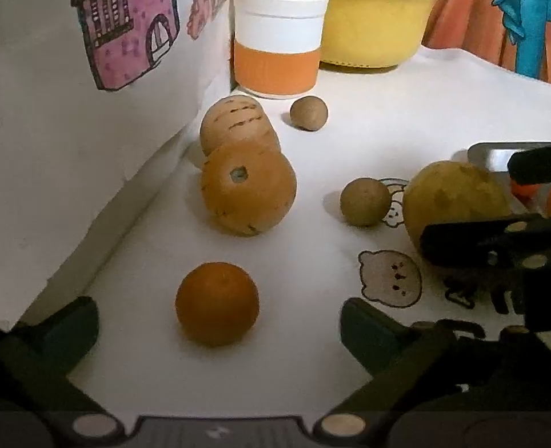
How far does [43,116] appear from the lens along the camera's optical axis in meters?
0.123

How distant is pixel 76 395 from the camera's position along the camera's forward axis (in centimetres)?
6.8

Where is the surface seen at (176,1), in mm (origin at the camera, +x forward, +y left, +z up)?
(194, 49, 115)

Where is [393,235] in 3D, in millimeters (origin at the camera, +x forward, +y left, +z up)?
(226, -65, -7)

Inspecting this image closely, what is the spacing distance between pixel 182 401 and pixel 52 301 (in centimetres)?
6.4

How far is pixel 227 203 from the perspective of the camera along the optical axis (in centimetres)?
19.9

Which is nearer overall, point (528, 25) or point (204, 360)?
point (204, 360)

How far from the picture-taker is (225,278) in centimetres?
15.8

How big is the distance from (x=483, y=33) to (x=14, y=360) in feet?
3.002

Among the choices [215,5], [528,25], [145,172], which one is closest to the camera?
[145,172]

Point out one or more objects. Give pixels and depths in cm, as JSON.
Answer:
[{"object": "drawing sheet", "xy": [15, 147], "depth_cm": 11.2}, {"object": "small orange", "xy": [217, 304], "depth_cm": 15.3}]

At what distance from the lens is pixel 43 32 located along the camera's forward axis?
116 mm

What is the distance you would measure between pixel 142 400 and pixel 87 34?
139 millimetres

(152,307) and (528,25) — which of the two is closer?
(152,307)

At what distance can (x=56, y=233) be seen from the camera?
0.127 metres

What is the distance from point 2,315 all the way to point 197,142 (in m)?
0.202

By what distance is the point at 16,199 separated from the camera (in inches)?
4.40

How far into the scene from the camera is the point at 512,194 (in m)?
0.265
